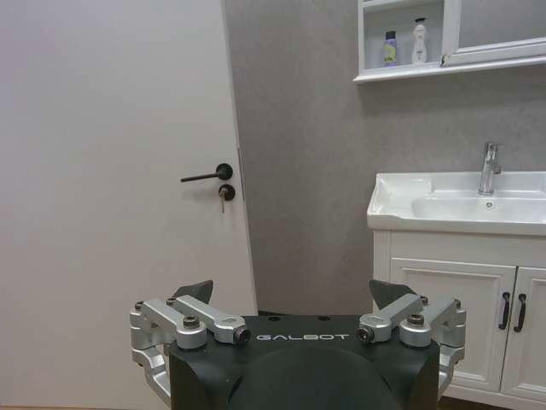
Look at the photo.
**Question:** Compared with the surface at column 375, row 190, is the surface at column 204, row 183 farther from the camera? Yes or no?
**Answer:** no

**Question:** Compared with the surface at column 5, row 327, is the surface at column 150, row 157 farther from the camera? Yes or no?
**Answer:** no

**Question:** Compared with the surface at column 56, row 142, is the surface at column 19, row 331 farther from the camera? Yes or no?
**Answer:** yes

